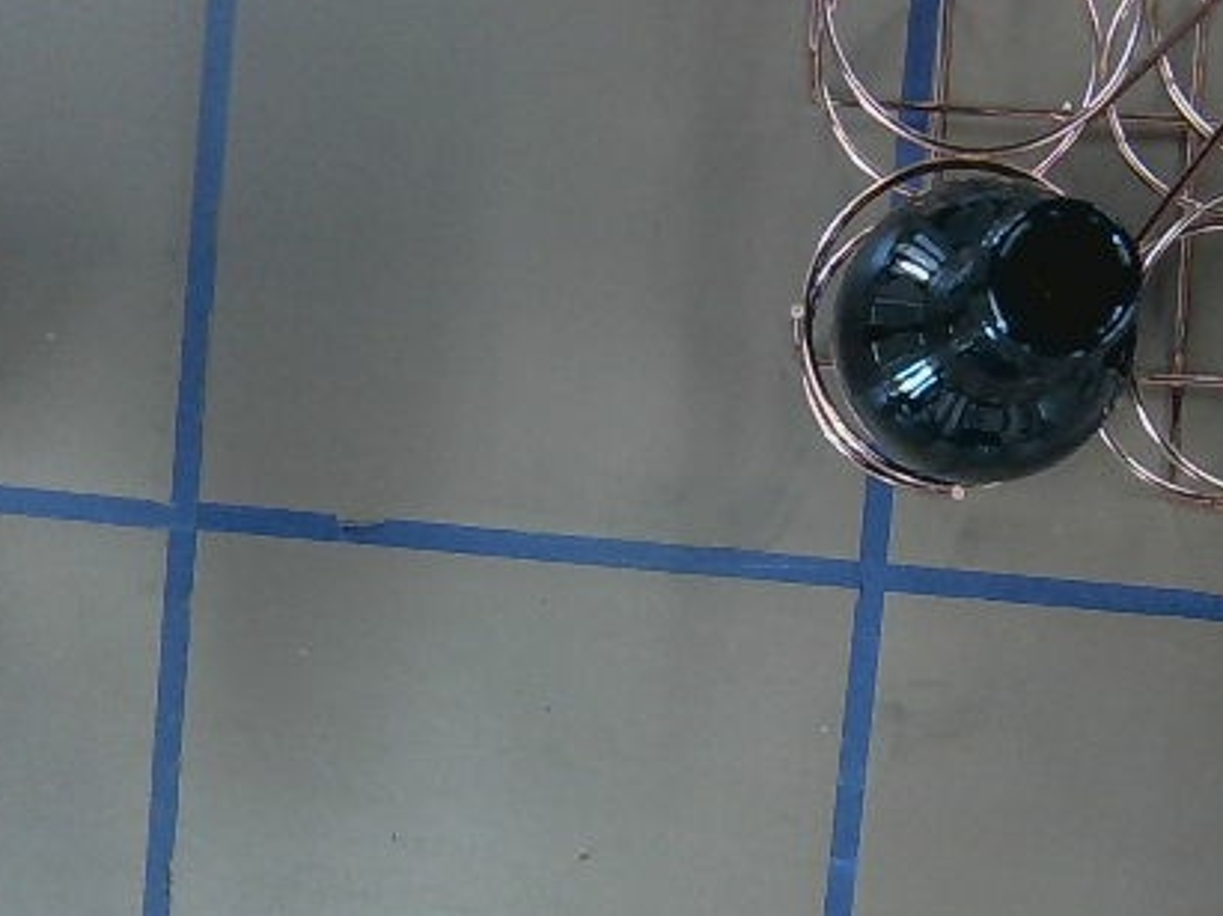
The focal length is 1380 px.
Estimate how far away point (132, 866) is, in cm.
49.6
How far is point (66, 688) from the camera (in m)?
0.493
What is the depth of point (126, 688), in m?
0.492
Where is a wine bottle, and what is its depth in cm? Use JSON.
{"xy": [989, 298], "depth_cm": 22.7}
